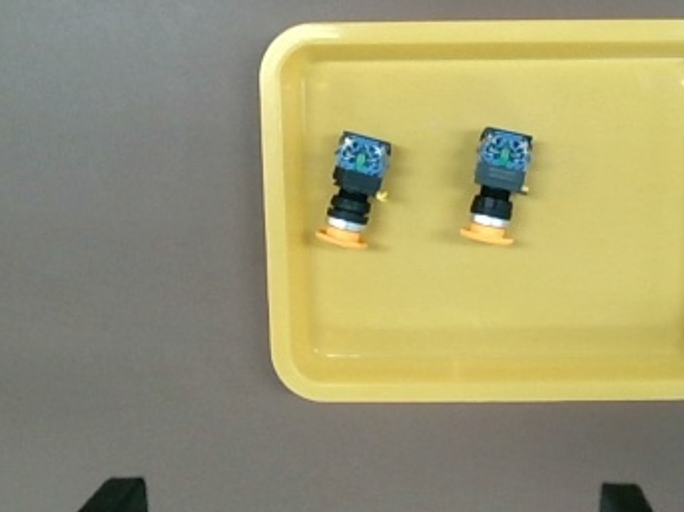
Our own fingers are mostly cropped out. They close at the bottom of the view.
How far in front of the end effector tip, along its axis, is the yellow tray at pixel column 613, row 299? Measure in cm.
About 40.0 cm.
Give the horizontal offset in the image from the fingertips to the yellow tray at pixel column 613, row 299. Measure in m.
Right 0.146 m.
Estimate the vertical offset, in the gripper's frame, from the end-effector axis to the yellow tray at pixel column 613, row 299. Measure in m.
Down 0.044 m.
